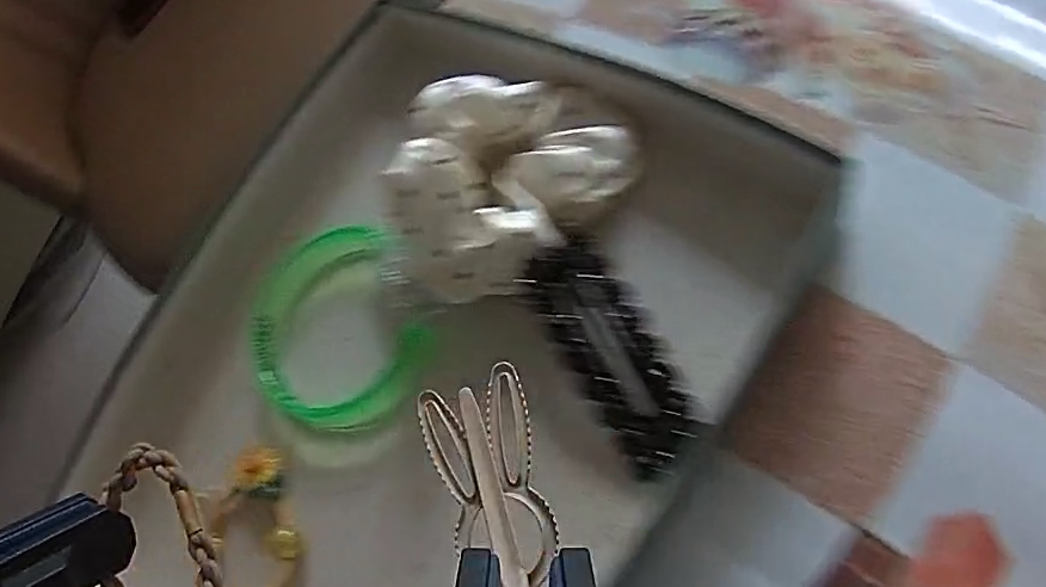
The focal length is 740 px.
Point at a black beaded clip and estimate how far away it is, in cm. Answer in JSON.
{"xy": [586, 310], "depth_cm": 22.6}
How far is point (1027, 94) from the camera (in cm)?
21.3
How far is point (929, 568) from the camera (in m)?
0.192
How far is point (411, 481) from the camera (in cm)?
25.0
